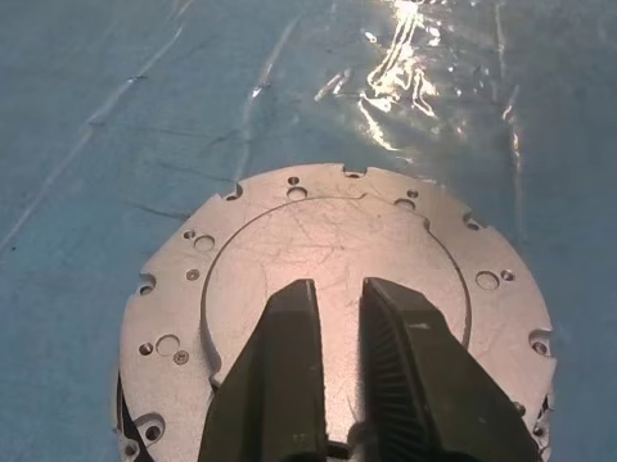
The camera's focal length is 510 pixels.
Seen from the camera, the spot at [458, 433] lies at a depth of 6.1cm.
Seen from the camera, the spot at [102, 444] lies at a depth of 12.6cm.
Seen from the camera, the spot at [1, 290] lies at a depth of 15.5cm.
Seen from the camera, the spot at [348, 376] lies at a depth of 9.1cm.
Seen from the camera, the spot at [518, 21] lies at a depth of 24.3cm.
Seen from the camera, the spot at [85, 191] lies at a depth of 18.2cm.
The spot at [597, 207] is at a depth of 17.2cm.
